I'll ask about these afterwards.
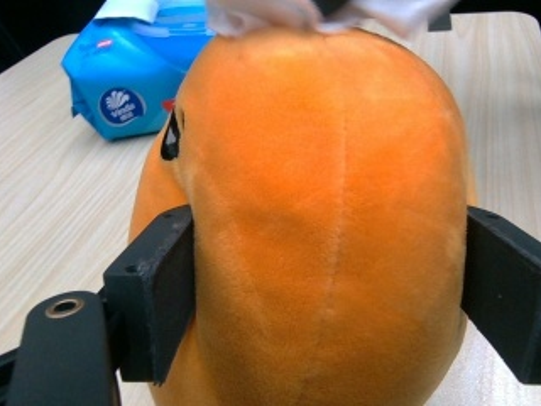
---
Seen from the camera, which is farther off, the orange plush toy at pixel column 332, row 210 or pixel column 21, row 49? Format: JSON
{"value": "pixel column 21, row 49"}
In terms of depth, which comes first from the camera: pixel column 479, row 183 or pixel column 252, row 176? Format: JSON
{"value": "pixel column 252, row 176"}
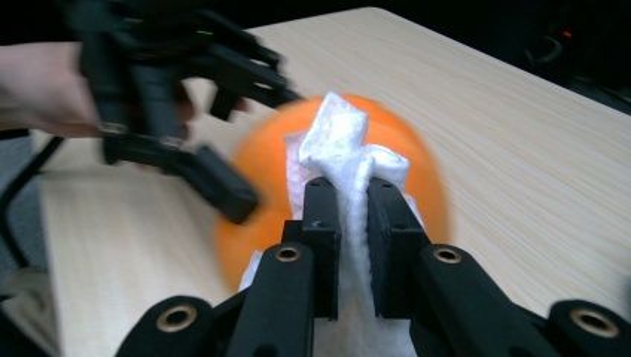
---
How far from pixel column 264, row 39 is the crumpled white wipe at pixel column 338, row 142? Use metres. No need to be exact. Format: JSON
{"value_m": 0.47}
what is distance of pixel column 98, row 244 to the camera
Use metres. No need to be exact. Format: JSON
{"value_m": 0.23}
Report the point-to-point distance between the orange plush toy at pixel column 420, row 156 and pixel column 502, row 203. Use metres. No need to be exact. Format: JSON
{"value_m": 0.19}
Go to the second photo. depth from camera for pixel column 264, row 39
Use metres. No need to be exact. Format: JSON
{"value_m": 0.52}
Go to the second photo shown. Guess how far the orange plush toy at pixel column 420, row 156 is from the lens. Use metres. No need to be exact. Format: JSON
{"value_m": 0.14}
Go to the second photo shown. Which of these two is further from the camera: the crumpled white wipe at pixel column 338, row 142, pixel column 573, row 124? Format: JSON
{"value": "pixel column 573, row 124"}
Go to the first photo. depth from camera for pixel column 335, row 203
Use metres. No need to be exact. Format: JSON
{"value_m": 0.07}
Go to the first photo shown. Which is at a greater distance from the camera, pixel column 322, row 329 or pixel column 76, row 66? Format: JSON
{"value": "pixel column 76, row 66"}
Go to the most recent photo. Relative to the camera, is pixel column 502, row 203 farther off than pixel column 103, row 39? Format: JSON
{"value": true}
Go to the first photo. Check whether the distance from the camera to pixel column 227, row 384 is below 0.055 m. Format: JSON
{"value": false}
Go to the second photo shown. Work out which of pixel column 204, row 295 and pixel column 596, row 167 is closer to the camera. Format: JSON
{"value": "pixel column 204, row 295"}
